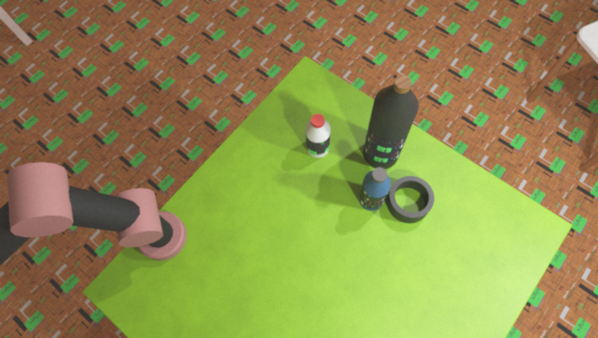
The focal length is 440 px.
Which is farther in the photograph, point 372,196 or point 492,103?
point 492,103

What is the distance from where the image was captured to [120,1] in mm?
2360

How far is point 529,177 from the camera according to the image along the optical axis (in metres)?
1.885

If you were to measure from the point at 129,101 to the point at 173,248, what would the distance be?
4.445 feet

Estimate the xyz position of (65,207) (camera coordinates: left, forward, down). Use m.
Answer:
(0.360, 0.679, 0.059)

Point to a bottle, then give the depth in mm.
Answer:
(317, 136), 989 mm

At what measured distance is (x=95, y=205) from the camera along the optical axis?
0.747 meters

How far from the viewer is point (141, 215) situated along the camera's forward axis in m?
0.838

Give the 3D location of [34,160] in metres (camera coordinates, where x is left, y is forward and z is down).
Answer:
(1.209, 2.013, -0.037)

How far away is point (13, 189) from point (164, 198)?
1.270 metres

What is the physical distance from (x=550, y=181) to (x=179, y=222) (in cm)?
160.3

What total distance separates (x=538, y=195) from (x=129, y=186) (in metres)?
1.761

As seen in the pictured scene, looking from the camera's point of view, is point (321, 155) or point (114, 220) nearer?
point (114, 220)

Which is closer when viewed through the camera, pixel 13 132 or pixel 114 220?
pixel 114 220

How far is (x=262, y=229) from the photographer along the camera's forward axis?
1022 millimetres

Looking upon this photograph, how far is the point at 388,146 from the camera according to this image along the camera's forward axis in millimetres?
945

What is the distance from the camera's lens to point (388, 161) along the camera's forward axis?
1.023 metres

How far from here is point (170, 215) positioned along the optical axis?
1.007 m
